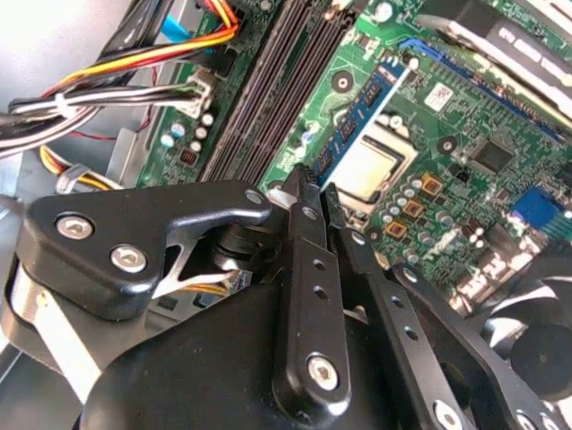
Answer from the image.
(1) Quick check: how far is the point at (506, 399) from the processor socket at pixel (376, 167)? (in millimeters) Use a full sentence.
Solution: The straight-line distance between the point at (506, 399) and the processor socket at pixel (376, 167) is 157 millimetres.
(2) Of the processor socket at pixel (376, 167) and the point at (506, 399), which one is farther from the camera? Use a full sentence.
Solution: Out of the point at (506, 399) and the processor socket at pixel (376, 167), the one further from the camera is the processor socket at pixel (376, 167).
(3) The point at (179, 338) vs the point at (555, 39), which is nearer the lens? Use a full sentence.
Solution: Of the point at (179, 338) and the point at (555, 39), nearest the camera position is the point at (179, 338).
